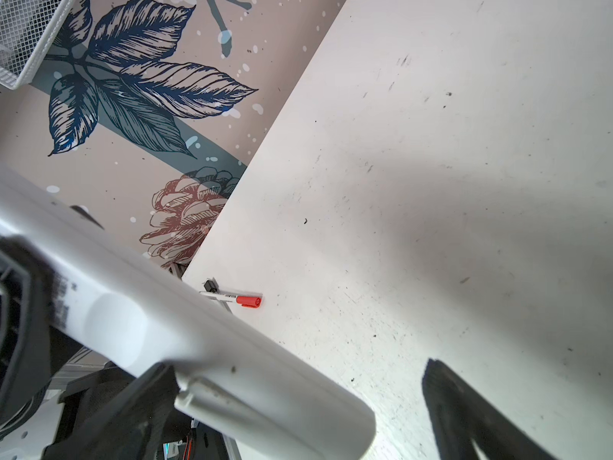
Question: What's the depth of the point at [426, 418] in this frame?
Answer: approximately 199 mm

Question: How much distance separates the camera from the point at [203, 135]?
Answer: approximately 523 mm

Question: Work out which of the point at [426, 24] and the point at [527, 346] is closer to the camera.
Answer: the point at [527, 346]

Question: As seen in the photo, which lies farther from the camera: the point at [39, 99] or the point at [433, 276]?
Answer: the point at [39, 99]

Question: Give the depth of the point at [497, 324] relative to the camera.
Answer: approximately 192 mm

